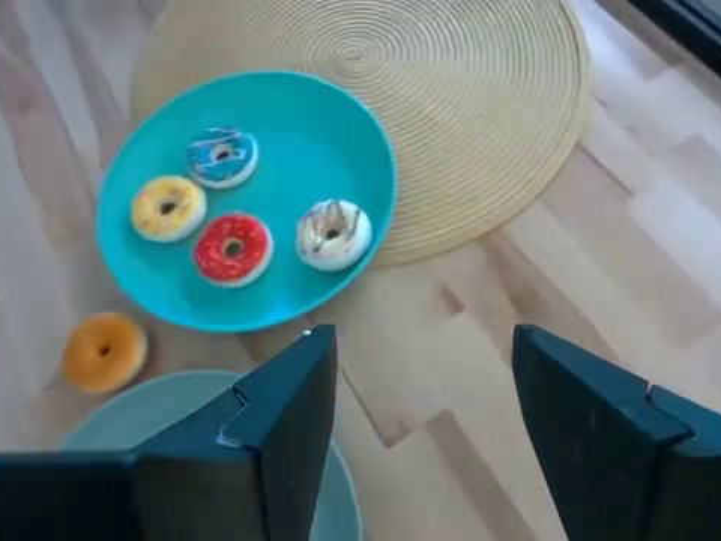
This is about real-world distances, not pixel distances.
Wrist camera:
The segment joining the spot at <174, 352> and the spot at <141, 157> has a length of 0.143m.
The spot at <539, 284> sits 0.310m from the camera.
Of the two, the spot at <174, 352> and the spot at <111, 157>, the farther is the spot at <111, 157>.
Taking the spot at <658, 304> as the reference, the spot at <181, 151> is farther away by 0.068m.
